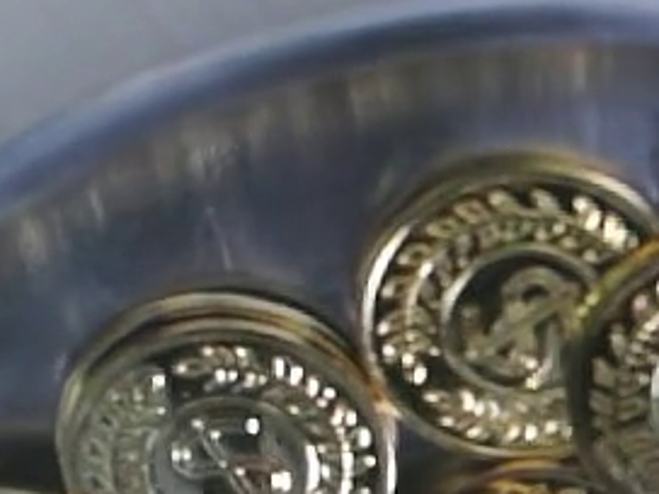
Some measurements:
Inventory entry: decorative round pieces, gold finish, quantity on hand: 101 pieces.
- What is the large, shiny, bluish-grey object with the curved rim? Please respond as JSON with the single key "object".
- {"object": "shiny round dish"}
- how far away is point (139, 146) from the camera in this shot
Use cm. Spell it out.
- twelve centimetres
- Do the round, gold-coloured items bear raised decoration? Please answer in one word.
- Yes
- Report the depth value at the plate at (430, 76). Use cm. Spell it out.
- eleven centimetres
- In this picture, how far from the camera is point (417, 8)? Use cm. Spell it out.
- eleven centimetres
- Can you tell how far point (54, 376) is from the camera? Use cm. Spell it out.
- thirteen centimetres
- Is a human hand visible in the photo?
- No, none is visible.
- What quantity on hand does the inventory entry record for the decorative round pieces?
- The inventory entry records 101 pieces on hand.
